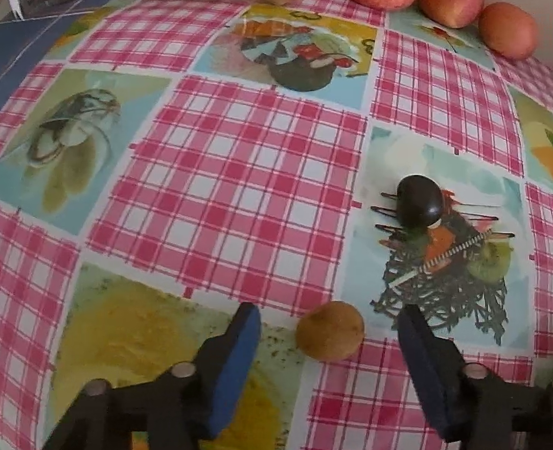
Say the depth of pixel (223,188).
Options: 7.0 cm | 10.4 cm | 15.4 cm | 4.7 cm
15.4 cm
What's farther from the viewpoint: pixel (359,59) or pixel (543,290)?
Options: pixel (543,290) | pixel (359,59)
pixel (359,59)
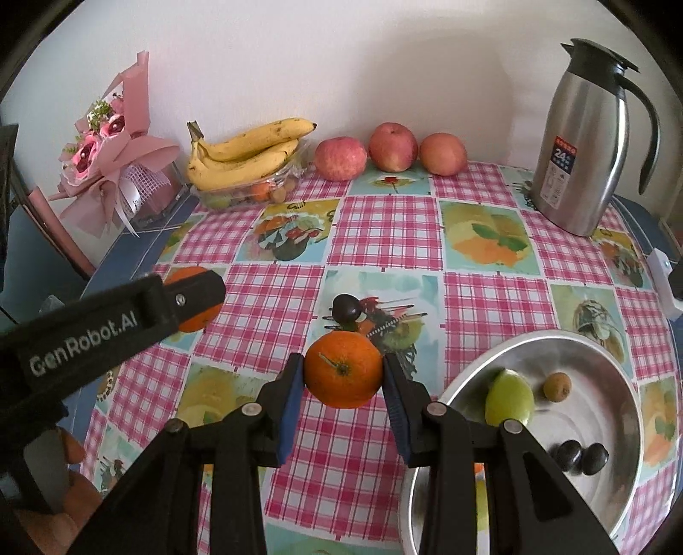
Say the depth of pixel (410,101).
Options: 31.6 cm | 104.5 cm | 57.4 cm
31.6 cm
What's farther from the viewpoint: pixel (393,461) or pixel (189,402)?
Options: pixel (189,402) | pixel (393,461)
pixel (189,402)
